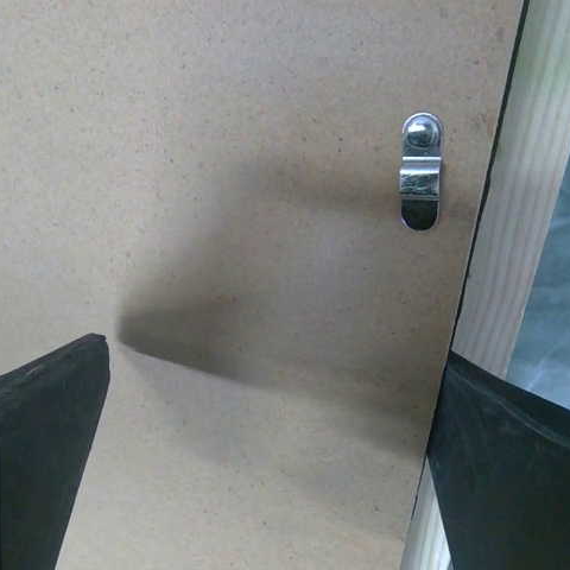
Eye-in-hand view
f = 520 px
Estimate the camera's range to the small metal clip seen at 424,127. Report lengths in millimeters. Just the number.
105

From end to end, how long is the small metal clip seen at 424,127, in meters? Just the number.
0.024

